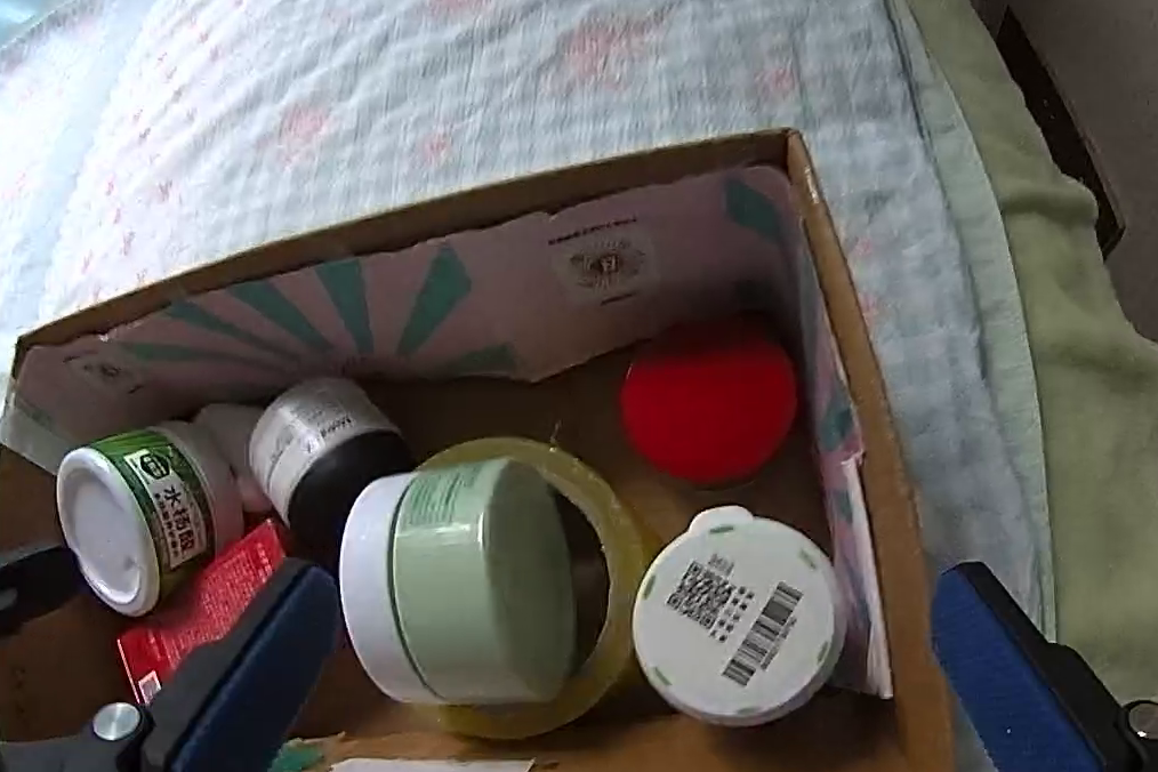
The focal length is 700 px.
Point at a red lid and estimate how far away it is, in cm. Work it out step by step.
Pixel: (714, 389)
Edges: (624, 421), (797, 387)
Apparent span = √((797 - 624)² + (421 - 387)²) = 176 px
Actual span ≈ 5.2 cm
Distance from the camera = focal length · actual span / apparent span = 700 · 5.2 / 176 = 20.7 cm
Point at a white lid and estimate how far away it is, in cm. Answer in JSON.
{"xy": [739, 606], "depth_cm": 12.7}
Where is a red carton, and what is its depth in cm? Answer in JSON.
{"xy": [212, 601], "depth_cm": 21.5}
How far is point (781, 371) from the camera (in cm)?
20.7
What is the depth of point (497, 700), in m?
0.167
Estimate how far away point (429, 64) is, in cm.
34.1
